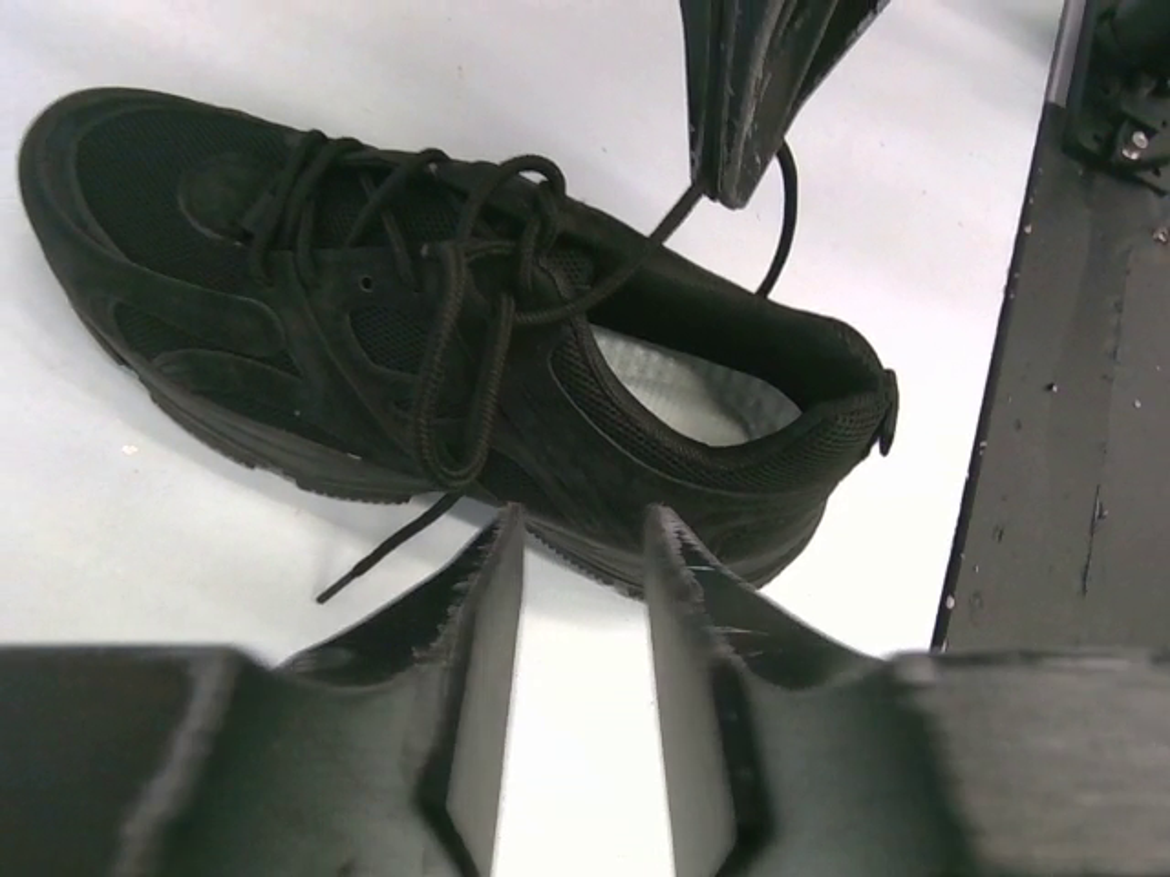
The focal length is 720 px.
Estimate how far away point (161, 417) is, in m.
0.25
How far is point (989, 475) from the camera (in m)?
0.32
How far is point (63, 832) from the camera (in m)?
0.03
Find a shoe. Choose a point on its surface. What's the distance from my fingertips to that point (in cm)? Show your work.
Where the fingertips would meet: at (582, 529), depth ≈ 14.9 cm
Shoe: at (375, 324), depth ≈ 19.5 cm
Ahead = object depth − fingertip depth = 19.5 − 14.9 = 4.6 cm
Right of the fingertips ≈ -5.7 cm
Down from the fingertips ≈ -5.0 cm
Straight-line distance = √(ahead² + right² + down²) = √(4.6² + (-5.7)² + (-5.0)²) = 8.9 cm
